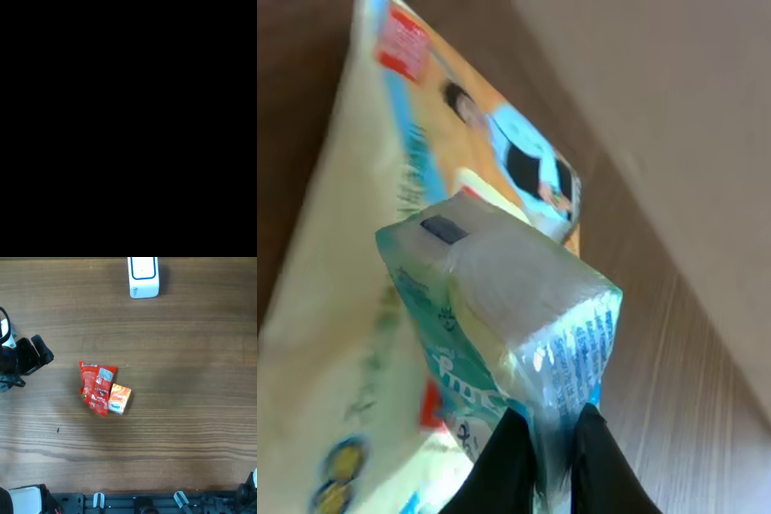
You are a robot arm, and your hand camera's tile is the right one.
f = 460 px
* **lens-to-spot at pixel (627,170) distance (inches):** 13
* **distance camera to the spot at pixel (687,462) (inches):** 12
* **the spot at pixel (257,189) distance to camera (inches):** 6
